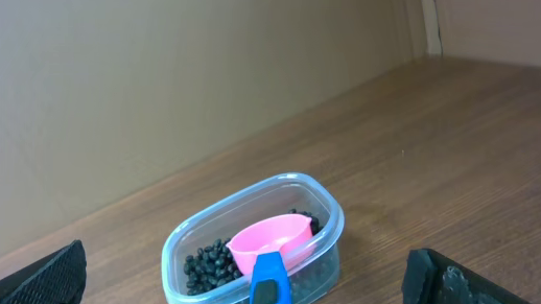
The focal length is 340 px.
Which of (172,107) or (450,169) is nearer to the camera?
(450,169)

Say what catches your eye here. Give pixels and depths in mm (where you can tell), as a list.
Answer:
- clear plastic tub (181,250)
- pink scoop (273,238): 295 mm

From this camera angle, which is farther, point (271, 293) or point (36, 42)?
point (36, 42)

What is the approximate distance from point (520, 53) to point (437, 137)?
9.17 inches

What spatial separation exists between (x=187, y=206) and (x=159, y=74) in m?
0.227

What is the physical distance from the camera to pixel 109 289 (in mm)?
403

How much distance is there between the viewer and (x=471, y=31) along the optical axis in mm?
599

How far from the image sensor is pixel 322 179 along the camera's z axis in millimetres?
455

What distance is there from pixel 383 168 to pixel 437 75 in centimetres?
27.6

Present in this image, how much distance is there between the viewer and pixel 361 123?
1.790 ft

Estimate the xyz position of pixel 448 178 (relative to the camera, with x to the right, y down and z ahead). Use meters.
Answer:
(0.192, 0.028, 0.378)

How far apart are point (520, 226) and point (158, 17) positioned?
0.533m

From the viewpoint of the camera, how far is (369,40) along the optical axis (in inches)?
25.97

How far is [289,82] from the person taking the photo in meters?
0.638

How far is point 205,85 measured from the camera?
0.590 m

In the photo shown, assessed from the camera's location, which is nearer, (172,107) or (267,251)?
(267,251)

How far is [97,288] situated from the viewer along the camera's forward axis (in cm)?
41.2

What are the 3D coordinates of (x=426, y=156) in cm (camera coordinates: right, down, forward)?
(18.9, 0.5, 42.2)
